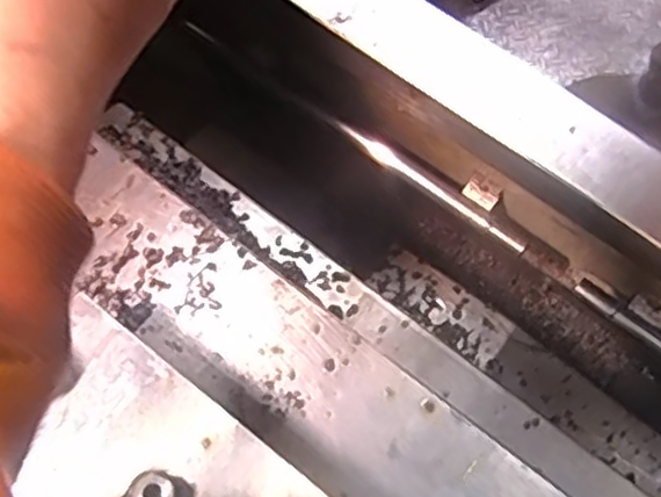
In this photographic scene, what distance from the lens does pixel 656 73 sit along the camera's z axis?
1.130 m

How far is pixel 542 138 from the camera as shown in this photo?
1.791 ft

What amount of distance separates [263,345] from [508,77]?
263 mm

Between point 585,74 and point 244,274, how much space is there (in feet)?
3.406

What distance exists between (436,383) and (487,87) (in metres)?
0.216

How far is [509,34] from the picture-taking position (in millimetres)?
1353

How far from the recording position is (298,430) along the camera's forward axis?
17.18 inches

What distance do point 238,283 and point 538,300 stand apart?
1.324 ft

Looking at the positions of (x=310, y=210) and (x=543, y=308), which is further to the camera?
(x=310, y=210)

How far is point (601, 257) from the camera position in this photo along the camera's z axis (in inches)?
24.39

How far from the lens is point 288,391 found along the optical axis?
1.465 feet

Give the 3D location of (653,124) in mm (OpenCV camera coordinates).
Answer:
(540, -206, 1247)

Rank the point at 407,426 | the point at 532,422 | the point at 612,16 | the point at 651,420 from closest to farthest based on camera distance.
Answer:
the point at 407,426 < the point at 532,422 < the point at 651,420 < the point at 612,16

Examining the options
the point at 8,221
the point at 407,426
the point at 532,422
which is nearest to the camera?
the point at 8,221

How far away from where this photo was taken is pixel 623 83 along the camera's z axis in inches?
51.53

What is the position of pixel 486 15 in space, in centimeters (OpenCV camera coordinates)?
(28.1, -41.6, 136.4)

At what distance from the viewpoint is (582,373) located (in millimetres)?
760

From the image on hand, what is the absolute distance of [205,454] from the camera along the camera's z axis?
0.396 meters

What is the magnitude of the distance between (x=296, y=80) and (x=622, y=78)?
77.5 centimetres

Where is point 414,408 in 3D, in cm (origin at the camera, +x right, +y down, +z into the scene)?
(4.8, 9.0, 43.3)

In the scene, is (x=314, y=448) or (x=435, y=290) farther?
(x=435, y=290)

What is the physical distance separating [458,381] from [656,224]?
176mm

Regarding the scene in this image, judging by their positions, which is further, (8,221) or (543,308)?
(543,308)
